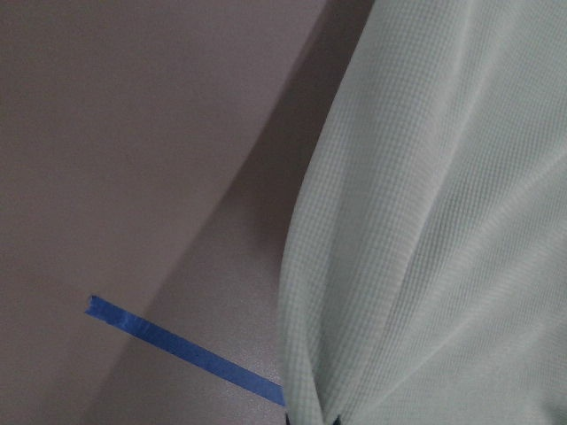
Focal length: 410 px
> What's the straight distance from the spot at pixel <188, 189> over to the spot at pixel <556, 336>? (in mm) Roughly is fine. Reply in plain English.
The straight-line distance between the spot at pixel <188, 189> and the spot at pixel <556, 336> is 221 millimeters.
> distance from camera to the spot at pixel <84, 42>? (in mm) Roughly is fine. Reply in plain English.
The distance between the camera and the spot at pixel <84, 42> comes out to 179 millimeters.
> What's the camera's distance to the spot at pixel <188, 189>? (in mm) Roughly is fine. Reply in plain English.
The spot at pixel <188, 189> appears at a camera distance of 198 millimeters.
> What is the distance between the camera and the spot at pixel <102, 108>? (in mm) Roughly is fine. Reply in plain English.
Looking through the camera, the spot at pixel <102, 108> is about 185 millimeters away.
> What's the spatial distance between the spot at pixel <84, 42> and the spot at pixel <143, 330>? (in mm) Roughly is fine. Reply in plain English.
The spot at pixel <84, 42> and the spot at pixel <143, 330> are 137 millimeters apart.
